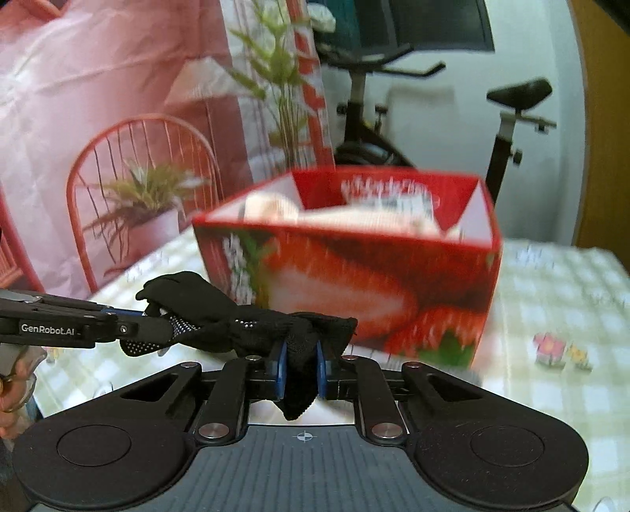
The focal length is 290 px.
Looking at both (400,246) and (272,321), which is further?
(400,246)

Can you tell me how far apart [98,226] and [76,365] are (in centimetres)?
35.9

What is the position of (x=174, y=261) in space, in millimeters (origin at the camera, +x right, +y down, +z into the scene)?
(-248, -26, 537)

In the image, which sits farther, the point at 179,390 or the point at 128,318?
the point at 128,318

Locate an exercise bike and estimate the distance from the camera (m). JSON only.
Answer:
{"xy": [508, 130], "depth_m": 0.691}

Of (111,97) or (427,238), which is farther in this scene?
(111,97)

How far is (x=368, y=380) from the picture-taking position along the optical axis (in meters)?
0.079

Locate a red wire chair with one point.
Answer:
(77,231)

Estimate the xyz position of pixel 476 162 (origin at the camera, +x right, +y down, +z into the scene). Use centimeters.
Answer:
(76.0, -48.8, 104.5)

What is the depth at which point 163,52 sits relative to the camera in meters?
0.508

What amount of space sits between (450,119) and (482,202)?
1.061 metres

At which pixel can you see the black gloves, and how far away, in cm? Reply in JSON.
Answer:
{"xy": [221, 315], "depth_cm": 18.9}

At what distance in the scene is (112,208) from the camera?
1.827 feet

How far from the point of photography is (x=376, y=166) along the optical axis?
1.082 meters

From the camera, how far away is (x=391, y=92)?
1141 mm

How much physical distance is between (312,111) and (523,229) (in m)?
1.040

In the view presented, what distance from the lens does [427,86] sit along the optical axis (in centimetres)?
101.5

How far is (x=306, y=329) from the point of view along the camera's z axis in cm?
14.5

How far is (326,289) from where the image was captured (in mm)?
265

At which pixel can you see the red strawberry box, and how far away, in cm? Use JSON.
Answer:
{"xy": [354, 276], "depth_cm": 24.2}
